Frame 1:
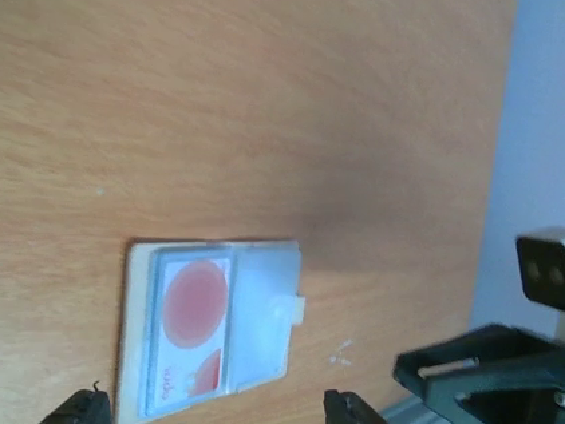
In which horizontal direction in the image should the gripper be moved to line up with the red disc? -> left
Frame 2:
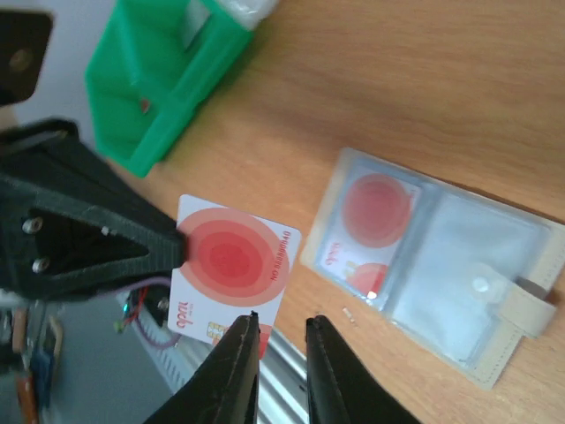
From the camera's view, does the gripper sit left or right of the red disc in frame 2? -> left
